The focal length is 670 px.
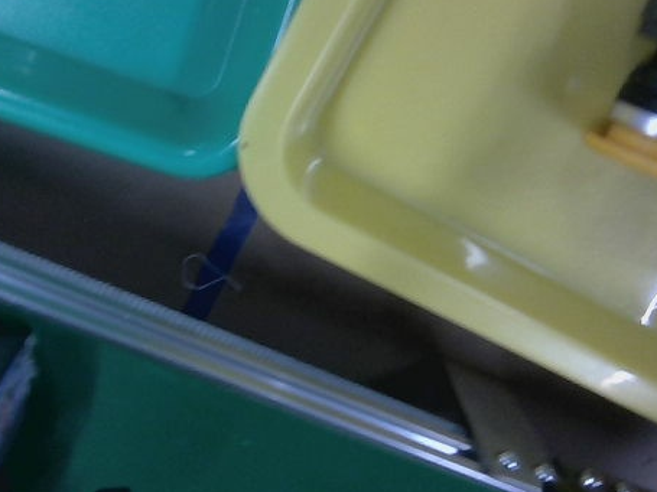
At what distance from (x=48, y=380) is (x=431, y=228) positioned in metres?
0.139

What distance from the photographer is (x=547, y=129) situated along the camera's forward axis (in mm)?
242

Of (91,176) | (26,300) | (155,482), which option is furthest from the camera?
(91,176)

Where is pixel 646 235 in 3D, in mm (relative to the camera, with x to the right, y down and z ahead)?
(120, -4, 262)

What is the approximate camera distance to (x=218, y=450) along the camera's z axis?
0.209m

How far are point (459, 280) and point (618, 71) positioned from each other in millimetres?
89

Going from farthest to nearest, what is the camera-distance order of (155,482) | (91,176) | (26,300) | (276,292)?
1. (276,292)
2. (91,176)
3. (155,482)
4. (26,300)

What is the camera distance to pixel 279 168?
8.33 inches

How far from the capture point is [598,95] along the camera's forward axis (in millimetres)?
239

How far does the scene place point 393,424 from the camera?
0.726 feet

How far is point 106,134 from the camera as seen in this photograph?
0.209 metres

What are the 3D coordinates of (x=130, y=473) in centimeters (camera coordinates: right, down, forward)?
(-6.3, 7.3, 21.1)

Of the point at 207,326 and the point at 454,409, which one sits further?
the point at 454,409

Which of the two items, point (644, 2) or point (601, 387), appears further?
point (601, 387)

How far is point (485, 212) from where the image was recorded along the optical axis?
25.4 centimetres

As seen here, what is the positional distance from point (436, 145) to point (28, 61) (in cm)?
14.0

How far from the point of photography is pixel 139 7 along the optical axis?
215mm

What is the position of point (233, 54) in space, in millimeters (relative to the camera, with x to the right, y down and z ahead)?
(-31, -63, 220)

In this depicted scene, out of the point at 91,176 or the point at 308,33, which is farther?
the point at 91,176

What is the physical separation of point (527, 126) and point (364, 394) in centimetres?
11.0

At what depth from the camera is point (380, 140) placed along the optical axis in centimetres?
23.9

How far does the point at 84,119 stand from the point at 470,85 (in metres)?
0.128

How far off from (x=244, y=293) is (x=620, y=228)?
14.5 centimetres
